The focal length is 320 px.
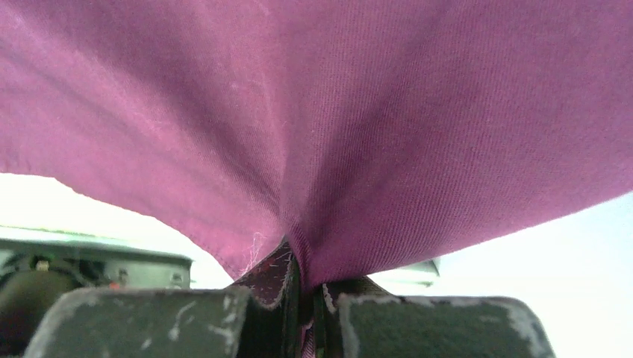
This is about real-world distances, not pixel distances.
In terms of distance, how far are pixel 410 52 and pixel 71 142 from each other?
192 millimetres

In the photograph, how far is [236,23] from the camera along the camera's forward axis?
15.2 cm

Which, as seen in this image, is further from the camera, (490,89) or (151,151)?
(151,151)

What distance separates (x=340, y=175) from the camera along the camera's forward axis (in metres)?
0.14

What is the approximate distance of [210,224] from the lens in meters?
0.21

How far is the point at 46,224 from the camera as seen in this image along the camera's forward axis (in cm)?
22.7

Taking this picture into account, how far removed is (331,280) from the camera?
0.262 ft

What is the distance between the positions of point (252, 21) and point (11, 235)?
0.767 ft

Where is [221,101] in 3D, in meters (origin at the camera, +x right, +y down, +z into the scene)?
(-0.050, -0.042, 0.169)

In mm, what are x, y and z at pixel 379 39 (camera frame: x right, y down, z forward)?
(27, -61, 138)

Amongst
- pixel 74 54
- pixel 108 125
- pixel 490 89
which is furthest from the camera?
pixel 108 125

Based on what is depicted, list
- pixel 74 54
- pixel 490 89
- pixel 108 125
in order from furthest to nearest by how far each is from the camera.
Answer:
pixel 108 125
pixel 74 54
pixel 490 89

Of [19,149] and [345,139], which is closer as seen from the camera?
[345,139]

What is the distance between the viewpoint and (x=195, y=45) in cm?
15.8

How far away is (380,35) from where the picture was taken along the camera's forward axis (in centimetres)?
13.8

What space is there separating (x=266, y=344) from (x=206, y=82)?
149 mm

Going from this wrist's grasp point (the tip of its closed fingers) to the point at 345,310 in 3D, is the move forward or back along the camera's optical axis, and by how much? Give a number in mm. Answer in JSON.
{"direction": "back", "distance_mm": 113}

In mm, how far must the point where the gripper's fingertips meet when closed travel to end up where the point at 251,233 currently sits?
62

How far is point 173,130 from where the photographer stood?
174mm

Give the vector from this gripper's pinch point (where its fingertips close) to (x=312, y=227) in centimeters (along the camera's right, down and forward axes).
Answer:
(0.2, -0.3, -2.4)

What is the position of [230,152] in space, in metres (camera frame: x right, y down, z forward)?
(-0.047, -0.016, 0.177)

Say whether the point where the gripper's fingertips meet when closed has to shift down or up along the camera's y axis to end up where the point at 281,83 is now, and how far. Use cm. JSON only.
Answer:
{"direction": "up", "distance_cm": 6.7}

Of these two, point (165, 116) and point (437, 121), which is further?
point (165, 116)

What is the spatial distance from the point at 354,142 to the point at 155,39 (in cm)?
10.9

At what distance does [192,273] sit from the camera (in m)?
0.27

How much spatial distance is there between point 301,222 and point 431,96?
0.08 meters

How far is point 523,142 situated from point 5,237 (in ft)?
1.07
